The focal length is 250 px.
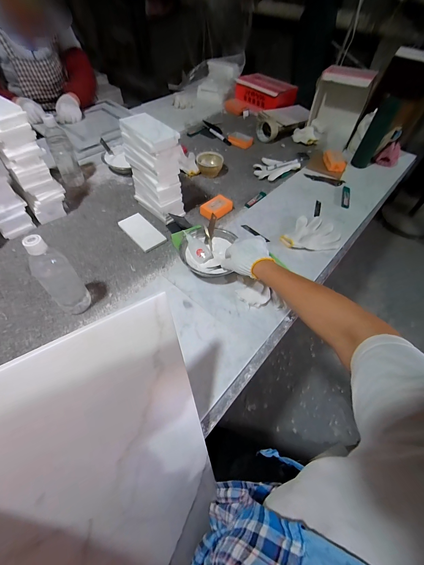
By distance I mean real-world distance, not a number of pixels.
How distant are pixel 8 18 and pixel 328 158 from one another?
1439 mm

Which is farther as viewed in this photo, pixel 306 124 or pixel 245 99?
pixel 245 99

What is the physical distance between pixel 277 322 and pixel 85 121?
122.9 cm

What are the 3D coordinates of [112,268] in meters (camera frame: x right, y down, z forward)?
(-0.265, -0.036, 0.664)

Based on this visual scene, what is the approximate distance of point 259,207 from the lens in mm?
841

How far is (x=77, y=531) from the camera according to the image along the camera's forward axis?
1.009 ft

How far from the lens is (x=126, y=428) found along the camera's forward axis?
0.330 m

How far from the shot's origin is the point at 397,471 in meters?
0.186

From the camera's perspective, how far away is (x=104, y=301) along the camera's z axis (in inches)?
23.77

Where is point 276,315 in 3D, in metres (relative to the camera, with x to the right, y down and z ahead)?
(0.155, 0.079, 0.598)

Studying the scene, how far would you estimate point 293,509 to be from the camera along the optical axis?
227 mm

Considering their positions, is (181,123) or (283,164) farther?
(181,123)

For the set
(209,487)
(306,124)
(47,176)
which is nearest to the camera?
(209,487)

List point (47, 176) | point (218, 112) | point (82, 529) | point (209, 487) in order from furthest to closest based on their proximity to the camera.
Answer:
point (218, 112) > point (47, 176) > point (209, 487) > point (82, 529)

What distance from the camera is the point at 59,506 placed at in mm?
288

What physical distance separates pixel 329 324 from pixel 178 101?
1442mm

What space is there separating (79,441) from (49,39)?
1.627m

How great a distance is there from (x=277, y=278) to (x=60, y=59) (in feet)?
5.006

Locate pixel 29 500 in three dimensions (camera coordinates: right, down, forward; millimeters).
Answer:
(-194, 231, 265)

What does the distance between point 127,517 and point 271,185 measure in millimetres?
964

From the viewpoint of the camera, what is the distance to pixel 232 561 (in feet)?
0.739

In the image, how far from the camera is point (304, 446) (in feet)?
3.753
